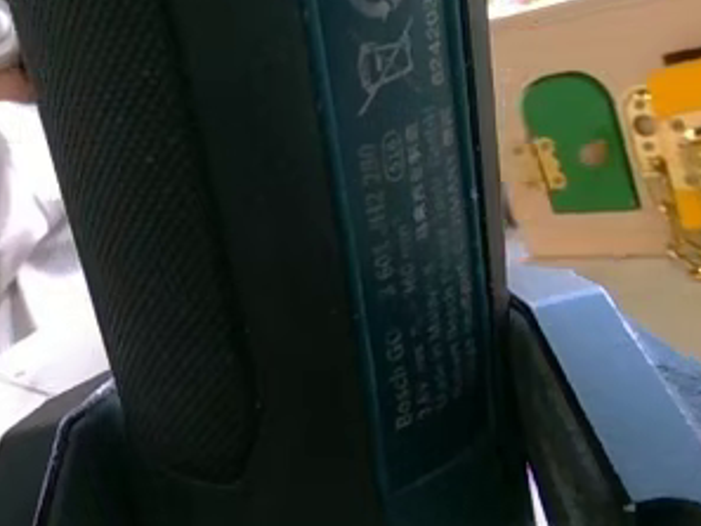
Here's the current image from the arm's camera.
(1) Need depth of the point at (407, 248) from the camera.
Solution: 7 centimeters
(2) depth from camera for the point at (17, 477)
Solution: 7 centimeters
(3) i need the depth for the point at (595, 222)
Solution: 48 centimeters
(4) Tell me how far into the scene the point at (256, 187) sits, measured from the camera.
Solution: 6 centimeters
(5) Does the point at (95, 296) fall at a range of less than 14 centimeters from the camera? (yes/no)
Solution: yes
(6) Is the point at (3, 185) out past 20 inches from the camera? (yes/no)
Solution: yes
